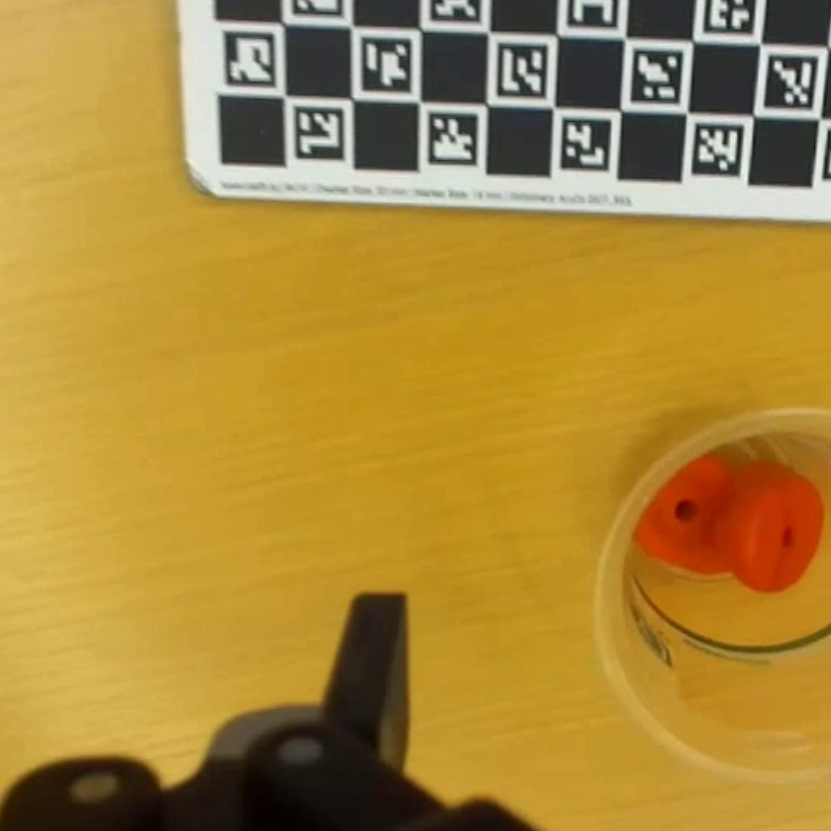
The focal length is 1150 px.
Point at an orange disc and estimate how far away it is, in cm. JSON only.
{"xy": [773, 515], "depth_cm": 34.6}
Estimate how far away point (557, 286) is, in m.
0.364
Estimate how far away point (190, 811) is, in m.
0.113
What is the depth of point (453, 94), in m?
0.342
